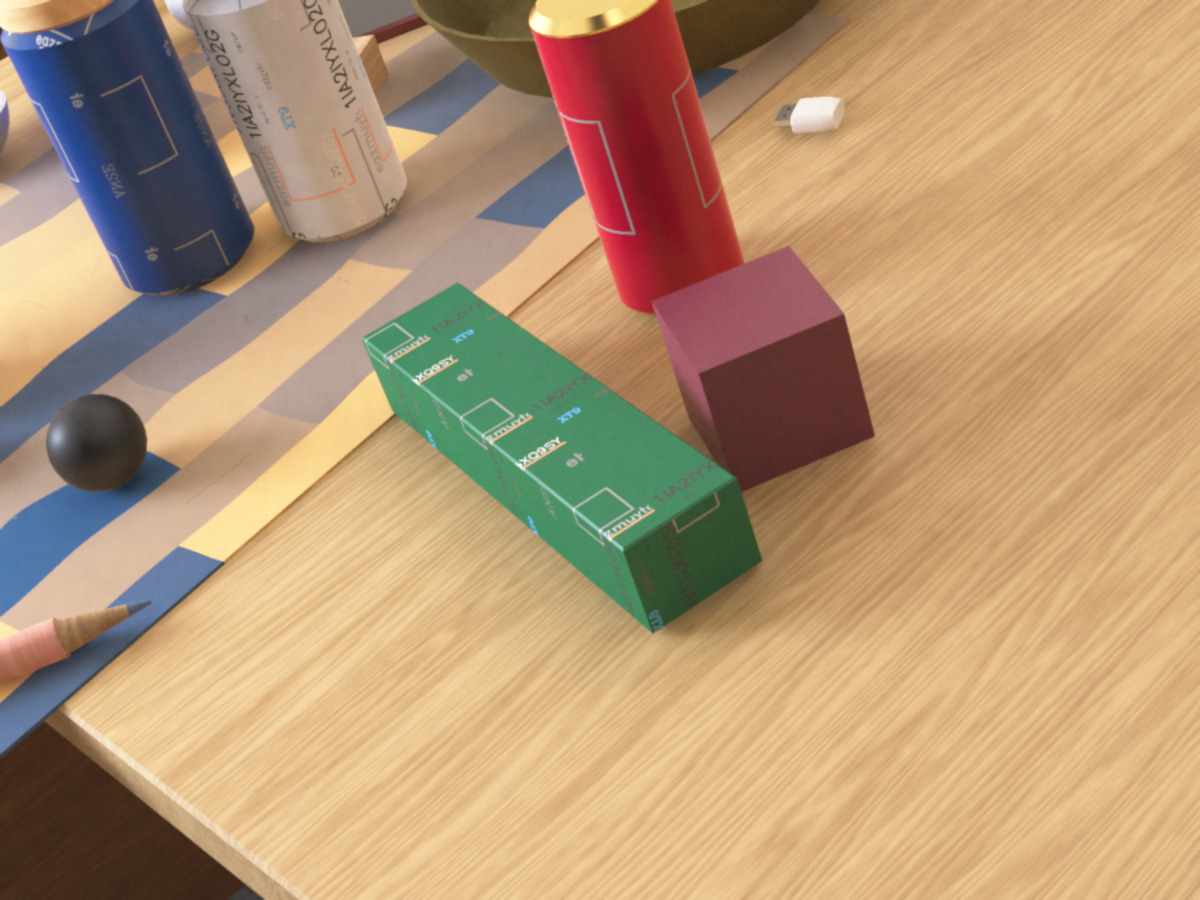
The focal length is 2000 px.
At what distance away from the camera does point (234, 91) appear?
2.909ft

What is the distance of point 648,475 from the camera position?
65.8 centimetres

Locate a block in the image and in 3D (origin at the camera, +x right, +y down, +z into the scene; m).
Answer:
[765,367], at (0.056, -0.028, 0.677)

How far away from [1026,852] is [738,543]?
6.10 inches

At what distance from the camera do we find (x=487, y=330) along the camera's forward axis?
75.8 cm

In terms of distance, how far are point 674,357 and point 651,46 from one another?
117 millimetres

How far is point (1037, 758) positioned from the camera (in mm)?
569

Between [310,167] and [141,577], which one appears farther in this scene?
[310,167]

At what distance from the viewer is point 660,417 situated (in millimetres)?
751

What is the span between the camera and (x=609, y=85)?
73.6 cm

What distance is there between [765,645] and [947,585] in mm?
61

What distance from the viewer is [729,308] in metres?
0.697

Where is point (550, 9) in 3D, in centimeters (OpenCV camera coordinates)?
(-1.8, -16.3, 74.0)

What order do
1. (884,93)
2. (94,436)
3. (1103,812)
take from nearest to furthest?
(1103,812)
(94,436)
(884,93)

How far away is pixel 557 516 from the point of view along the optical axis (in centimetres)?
67.5

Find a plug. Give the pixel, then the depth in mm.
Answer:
(811, 115), 882 mm

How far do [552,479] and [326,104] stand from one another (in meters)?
0.292

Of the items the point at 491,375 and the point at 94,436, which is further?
the point at 94,436

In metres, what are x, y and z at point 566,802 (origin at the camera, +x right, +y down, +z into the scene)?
(-0.010, 0.107, 0.607)
